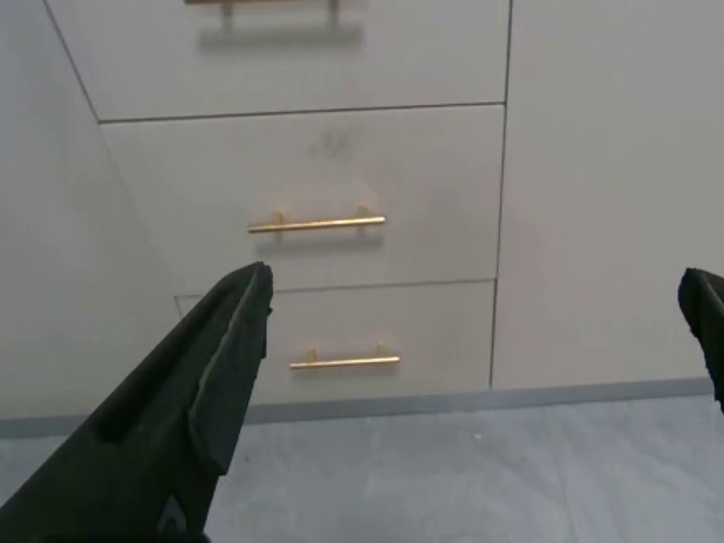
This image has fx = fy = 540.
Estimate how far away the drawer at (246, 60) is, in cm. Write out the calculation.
Actual size ~ 42.0 cm
Edges: (74, 60), (505, 60)
Size in pixels = 505 - 74 = 431 px
Depth = focal length * actual size / size in pixels = 540 * 42.0 / 431 = 52.6 cm
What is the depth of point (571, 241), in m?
0.720
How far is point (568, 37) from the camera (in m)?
0.546
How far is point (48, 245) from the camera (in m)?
0.642
